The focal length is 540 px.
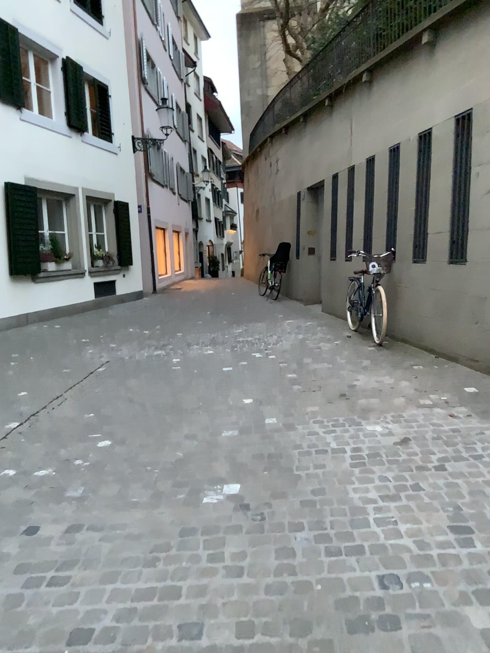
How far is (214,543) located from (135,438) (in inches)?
59.1

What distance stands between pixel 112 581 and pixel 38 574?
331 mm

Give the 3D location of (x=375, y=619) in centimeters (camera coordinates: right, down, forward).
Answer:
(44, 102, 183)

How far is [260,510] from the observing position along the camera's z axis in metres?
2.61

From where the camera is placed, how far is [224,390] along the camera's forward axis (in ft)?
15.6

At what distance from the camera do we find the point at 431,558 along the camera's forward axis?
2.13 meters

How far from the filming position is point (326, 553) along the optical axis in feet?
7.27

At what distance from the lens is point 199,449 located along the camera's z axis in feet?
11.3

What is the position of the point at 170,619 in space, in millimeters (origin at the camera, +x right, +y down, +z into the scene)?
(-256, 1054, 1902)

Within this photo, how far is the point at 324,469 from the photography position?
3023mm

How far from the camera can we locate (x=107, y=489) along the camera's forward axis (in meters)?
2.94

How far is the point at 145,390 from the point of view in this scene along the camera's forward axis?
4918 mm

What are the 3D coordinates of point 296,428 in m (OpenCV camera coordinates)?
(0.36, 0.75, 3.70)

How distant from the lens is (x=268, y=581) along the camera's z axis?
2062mm

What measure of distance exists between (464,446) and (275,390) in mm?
1800

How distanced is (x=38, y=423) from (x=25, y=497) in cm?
130

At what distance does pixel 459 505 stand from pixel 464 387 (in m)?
1.87
